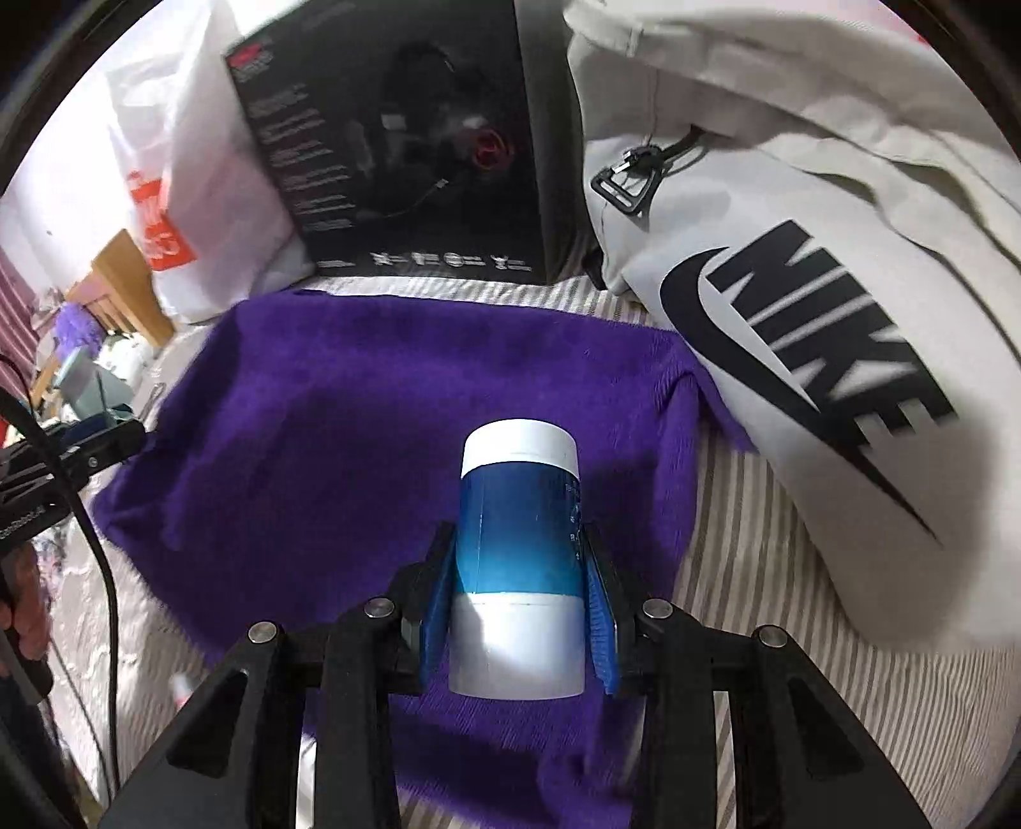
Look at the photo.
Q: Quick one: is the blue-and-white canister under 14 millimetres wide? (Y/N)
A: N
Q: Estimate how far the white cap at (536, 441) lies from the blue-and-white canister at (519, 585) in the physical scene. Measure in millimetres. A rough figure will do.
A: 39 millimetres
